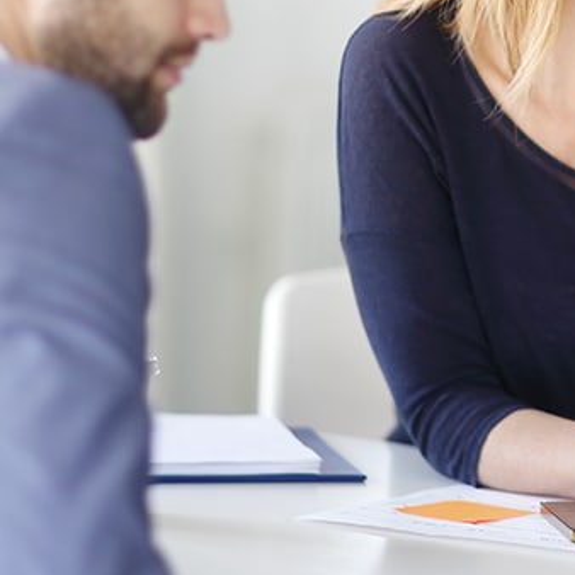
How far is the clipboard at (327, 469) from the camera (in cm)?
276.9
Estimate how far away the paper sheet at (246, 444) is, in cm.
282.1
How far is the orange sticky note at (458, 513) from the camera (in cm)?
267.8
